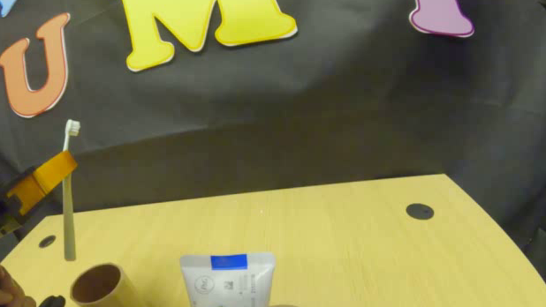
The photo places the tabletop at x=378, y=306 at a depth of 27 cm.
Depth comparison of the spot at x=264, y=244 and the spot at x=237, y=128: the farther is the spot at x=237, y=128.
Depth-wise, of the spot at x=158, y=29 and the spot at x=330, y=230, the nearer is the spot at x=330, y=230.
Comparing how far the spot at x=129, y=287 and the spot at x=280, y=201 are from the camera, the farther is the spot at x=280, y=201.
